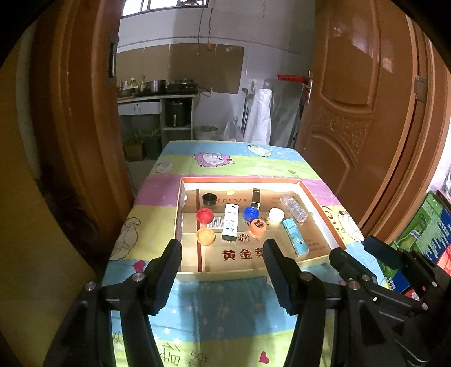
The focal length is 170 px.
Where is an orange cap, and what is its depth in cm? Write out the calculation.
Pixel: (257, 224)
Opposite edges: (253, 234), (262, 219)
Size in the image = sqrt((262 - 253)**2 + (234 - 219)**2) = 17 px
Real size ~ 3.2 cm
Distance = focal length * real size / size in the image = 170 * 3.2 / 17 = 32.0 cm
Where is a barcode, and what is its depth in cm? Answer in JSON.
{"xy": [218, 221], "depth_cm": 31.9}
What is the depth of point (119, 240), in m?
0.26
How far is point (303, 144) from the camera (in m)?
1.10
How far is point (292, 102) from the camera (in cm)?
139.1
